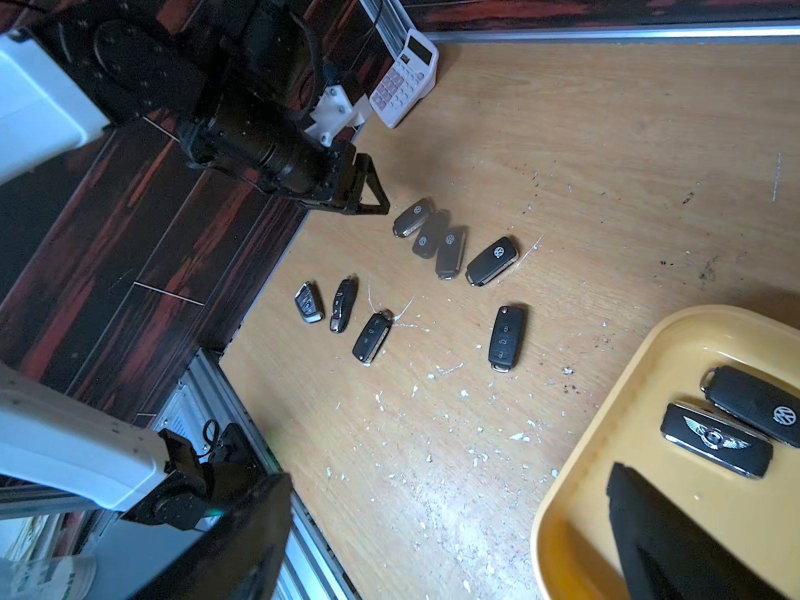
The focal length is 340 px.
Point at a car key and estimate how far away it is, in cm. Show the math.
Pixel: (741, 394)
Endpoints: (749, 424), (770, 384)
Size in pixels = sqrt((770 - 749)**2 + (424 - 384)**2) = 45 px
Actual size ~ 3.3 cm
Distance from the camera = focal length * actual size / size in pixels = 340 * 3.3 / 45 = 24.9 cm
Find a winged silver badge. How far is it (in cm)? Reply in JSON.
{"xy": [714, 438], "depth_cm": 25.9}
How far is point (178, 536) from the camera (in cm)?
53.3
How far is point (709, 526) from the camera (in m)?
0.259
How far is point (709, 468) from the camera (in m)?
0.270
